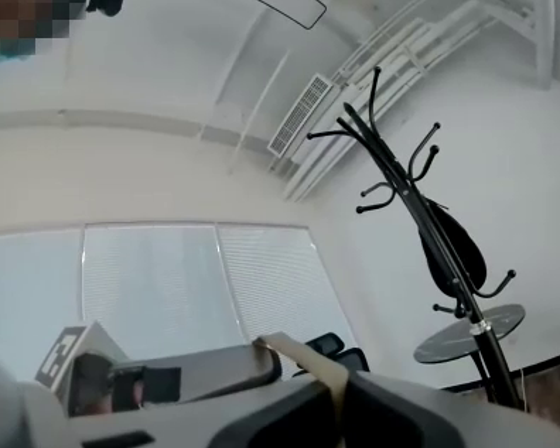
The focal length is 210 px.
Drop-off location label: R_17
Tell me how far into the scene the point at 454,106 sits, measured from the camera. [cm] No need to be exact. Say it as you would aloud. one hundred forty-seven centimetres
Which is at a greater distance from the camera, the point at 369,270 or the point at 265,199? the point at 265,199
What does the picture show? A tilted, low view of a white room with covered windows, a black coat rack, a round glass table and part of a gripper in the foreground.
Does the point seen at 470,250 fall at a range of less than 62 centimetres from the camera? yes
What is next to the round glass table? A black coat rack stands next to the round glass table.
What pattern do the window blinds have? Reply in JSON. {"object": "window blinds", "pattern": "thin horizontal lines"}
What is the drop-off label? The drop-off label is R_17.
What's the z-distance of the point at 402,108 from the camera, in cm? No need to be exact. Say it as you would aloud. one hundred ninety-five centimetres
